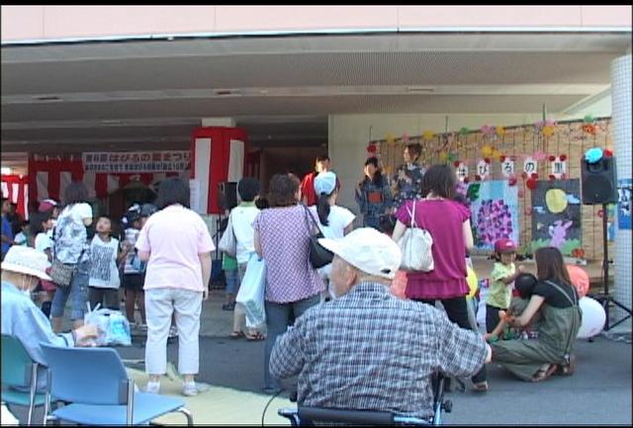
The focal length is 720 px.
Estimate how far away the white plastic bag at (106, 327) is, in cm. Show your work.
Edge pixels: (84, 323), (129, 323)
Real span ≈ 24.7 cm
Span in pixels = 129 - 84 = 45 px
Distance from the camera = focal length × real span / span in pixels = 720 × 24.7 / 45 = 395.2 cm
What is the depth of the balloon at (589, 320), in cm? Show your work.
Edge pixels: (590, 297), (587, 339)
Real span ≈ 30.5 cm
Span in pixels = √((590 - 587)² + (339 - 297)²) = 42 px
Distance from the camera = focal length × real span / span in pixels = 720 × 30.5 / 42 = 522.9 cm
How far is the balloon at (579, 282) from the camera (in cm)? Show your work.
Edge pixels: (572, 264), (584, 296)
Real span ≈ 26.8 cm
Span in pixels = √((584 - 572)² + (296 - 264)²) = 34 px
Distance from the camera = focal length × real span / span in pixels = 720 × 26.8 / 34 = 567.5 cm
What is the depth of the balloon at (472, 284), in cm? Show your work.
Edge pixels: (469, 266), (470, 298)
Real span ≈ 23.6 cm
Span in pixels = √((470 - 469)² + (298 - 266)²) = 32 px
Distance from the camera = focal length × real span / span in pixels = 720 × 23.6 / 32 = 531.0 cm
